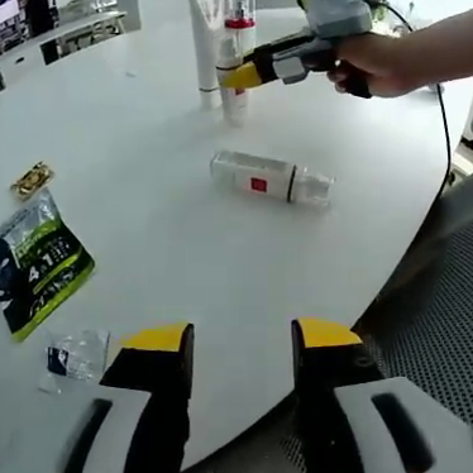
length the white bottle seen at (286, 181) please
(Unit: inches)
I make the white bottle seen at (286, 181) about 4.6 inches.
